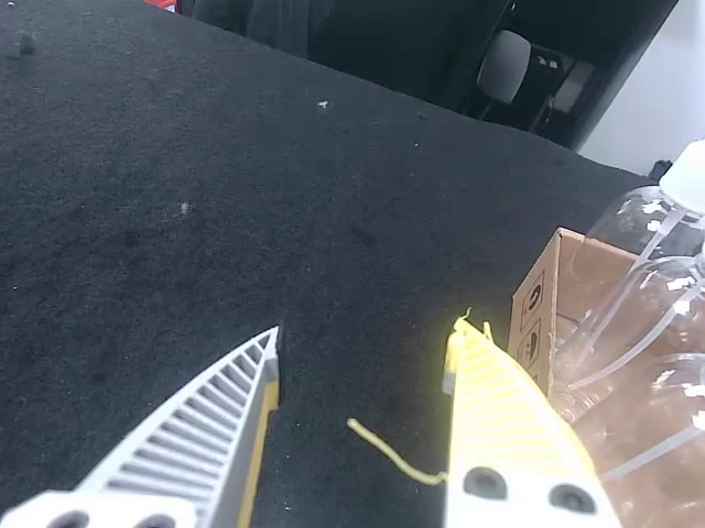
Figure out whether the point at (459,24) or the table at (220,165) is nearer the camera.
the table at (220,165)
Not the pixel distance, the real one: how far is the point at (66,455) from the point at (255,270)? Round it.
roughly 14cm
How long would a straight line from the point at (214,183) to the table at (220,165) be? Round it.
roughly 2cm
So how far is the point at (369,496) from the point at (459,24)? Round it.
roughly 57cm
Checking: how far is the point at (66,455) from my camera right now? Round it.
roughly 22cm
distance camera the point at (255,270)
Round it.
roughly 32cm
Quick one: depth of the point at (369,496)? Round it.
roughly 24cm
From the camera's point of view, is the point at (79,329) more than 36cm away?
no
